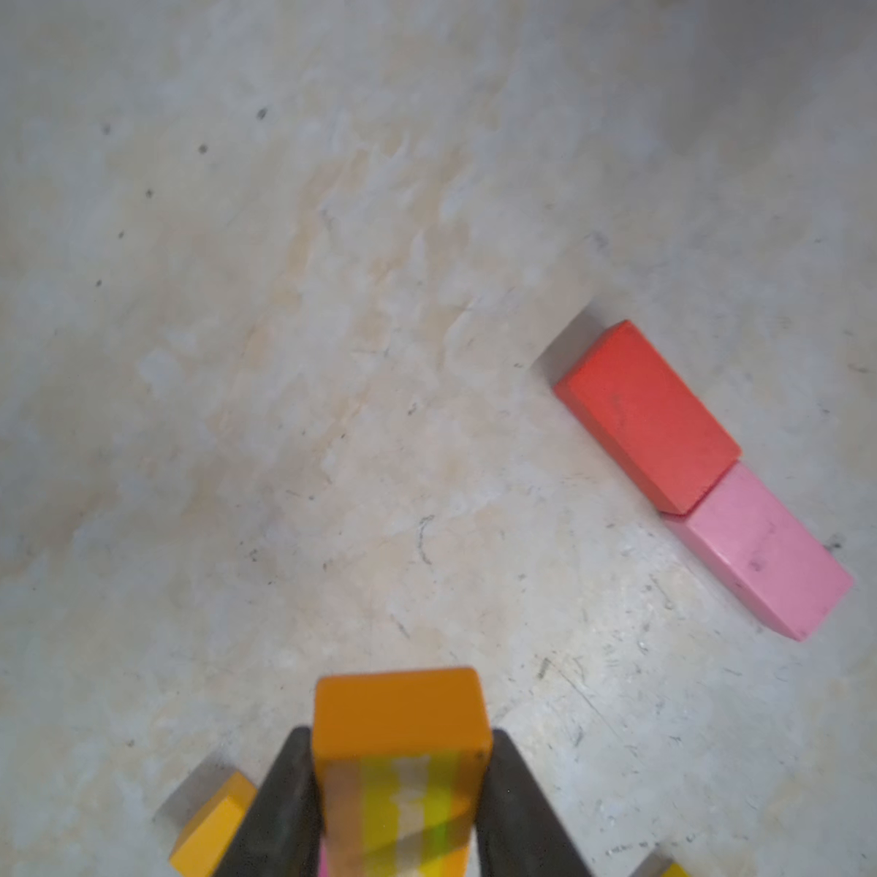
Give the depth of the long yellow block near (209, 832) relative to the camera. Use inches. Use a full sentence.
Looking through the camera, the long yellow block near (209, 832) is about 6.3 in away.
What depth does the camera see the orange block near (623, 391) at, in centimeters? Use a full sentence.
Looking through the camera, the orange block near (623, 391) is about 15.9 cm away.
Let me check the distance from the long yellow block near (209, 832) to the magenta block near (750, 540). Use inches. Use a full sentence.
Taking depth into account, the long yellow block near (209, 832) and the magenta block near (750, 540) are 7.9 in apart.
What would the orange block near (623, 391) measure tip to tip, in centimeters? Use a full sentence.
The maximum extent of the orange block near (623, 391) is roughly 5.9 cm.
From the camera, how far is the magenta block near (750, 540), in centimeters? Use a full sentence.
From the viewpoint of this photo, the magenta block near (750, 540) is 16.4 cm away.
